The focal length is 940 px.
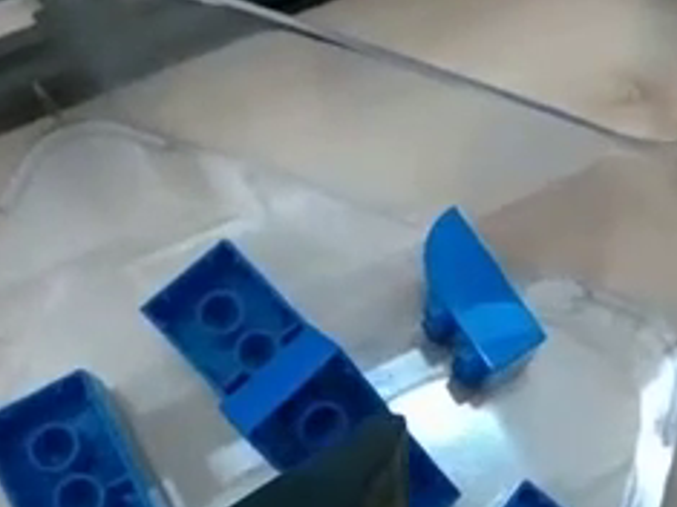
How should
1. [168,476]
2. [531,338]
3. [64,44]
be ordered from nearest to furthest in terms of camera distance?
1. [531,338]
2. [168,476]
3. [64,44]

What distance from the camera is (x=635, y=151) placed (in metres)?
0.313

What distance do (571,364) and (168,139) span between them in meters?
0.150

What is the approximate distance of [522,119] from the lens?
31.9cm

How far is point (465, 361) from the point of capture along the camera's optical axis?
0.873 ft

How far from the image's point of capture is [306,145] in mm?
319

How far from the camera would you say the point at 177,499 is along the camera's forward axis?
283 mm

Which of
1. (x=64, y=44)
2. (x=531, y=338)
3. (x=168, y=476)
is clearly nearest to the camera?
(x=531, y=338)

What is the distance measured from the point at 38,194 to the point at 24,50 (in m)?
0.045

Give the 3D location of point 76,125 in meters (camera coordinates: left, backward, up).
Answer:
(0.082, -0.323, 0.041)

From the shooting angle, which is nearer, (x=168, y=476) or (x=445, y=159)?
(x=168, y=476)

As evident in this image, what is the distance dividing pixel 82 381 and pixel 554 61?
0.614ft

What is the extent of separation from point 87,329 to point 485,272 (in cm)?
12.4

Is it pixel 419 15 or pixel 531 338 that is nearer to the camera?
pixel 531 338

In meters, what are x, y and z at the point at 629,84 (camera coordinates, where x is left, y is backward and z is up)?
(-0.103, -0.322, 0.060)

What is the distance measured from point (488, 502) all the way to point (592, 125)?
134 mm

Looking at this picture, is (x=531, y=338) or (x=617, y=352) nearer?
(x=531, y=338)

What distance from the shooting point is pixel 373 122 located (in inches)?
12.65

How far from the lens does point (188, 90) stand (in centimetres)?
32.7

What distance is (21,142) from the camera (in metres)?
0.322

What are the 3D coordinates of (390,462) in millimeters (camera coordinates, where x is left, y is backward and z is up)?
(-6, -99, -22)

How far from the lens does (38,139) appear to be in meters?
0.322

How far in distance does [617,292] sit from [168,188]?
0.149 m
